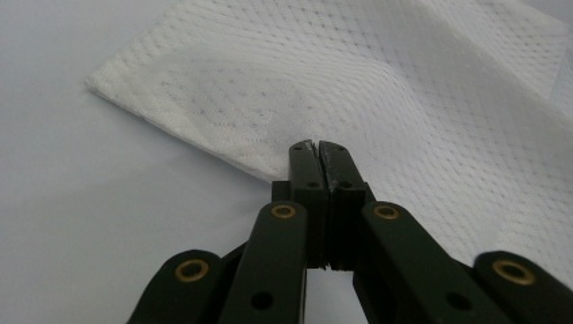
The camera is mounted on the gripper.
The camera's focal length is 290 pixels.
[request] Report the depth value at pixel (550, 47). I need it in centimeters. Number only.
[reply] 22.0
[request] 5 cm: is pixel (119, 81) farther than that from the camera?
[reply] Yes
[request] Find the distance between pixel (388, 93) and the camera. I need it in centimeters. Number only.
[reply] 15.7
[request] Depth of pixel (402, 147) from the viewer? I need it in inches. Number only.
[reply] 5.8
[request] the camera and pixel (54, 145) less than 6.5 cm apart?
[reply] No
